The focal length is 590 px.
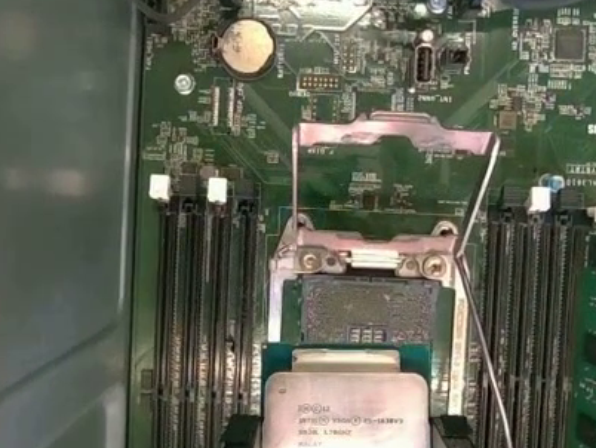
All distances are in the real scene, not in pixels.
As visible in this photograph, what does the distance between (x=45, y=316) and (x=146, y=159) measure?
83 millimetres

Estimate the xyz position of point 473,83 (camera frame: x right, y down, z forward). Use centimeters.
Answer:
(6.7, -5.4, 22.2)

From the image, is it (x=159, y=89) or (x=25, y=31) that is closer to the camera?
(x=25, y=31)

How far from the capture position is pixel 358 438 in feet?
0.501

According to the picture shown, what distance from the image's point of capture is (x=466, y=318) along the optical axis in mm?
224

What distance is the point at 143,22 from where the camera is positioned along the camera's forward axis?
0.736ft

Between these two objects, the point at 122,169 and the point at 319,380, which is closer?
the point at 319,380

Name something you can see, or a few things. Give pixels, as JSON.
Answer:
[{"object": "cpu cover", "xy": [393, 125]}, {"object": "thin wire locking lever", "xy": [489, 359]}]

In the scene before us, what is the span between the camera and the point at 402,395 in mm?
155

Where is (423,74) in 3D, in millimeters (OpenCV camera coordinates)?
(45, -54, 209)

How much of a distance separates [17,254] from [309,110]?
12.0 centimetres

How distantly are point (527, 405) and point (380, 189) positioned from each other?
100 millimetres

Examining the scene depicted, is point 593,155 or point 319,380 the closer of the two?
point 319,380

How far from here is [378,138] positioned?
213 millimetres

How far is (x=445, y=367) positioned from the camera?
22.4 cm

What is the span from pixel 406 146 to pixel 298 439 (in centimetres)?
11.5

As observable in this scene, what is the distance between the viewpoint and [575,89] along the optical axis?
0.724 feet

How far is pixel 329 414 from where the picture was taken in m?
0.154
